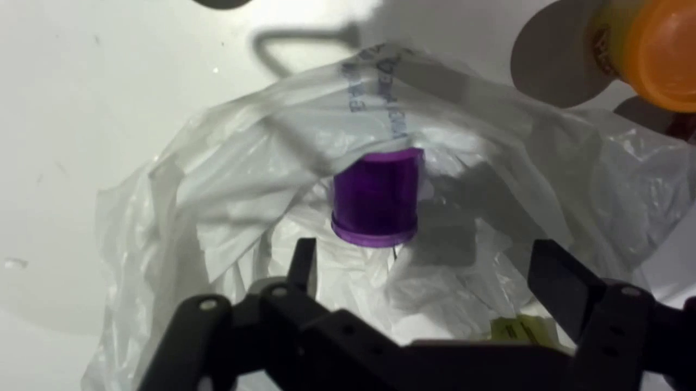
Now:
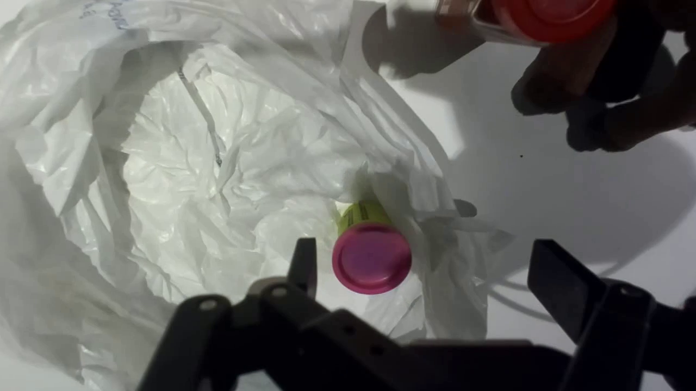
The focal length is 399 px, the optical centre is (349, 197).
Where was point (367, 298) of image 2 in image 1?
out of view
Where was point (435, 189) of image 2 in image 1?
hidden
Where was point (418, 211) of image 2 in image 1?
hidden
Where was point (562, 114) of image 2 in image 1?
out of view
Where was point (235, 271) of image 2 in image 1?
hidden
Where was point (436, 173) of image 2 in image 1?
hidden
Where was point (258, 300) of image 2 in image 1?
on the gripper
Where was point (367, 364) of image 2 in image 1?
on the gripper
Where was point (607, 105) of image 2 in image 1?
out of view
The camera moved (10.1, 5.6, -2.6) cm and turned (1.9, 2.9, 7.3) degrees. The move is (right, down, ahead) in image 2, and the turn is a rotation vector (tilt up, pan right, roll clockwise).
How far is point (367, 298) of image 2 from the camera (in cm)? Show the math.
Same point in image 1: out of view, so can't triangulate
Estimated depth ≈ 32.1 cm
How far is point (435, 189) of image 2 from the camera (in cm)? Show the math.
Same point in image 1: hidden, so can't triangulate
Estimated depth ≈ 22.2 cm
